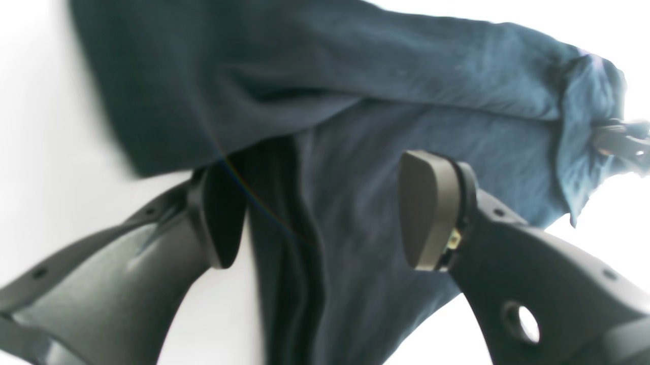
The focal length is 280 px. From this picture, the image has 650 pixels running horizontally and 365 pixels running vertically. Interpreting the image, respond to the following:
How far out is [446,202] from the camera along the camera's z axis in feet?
0.257

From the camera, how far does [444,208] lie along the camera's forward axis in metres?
0.078
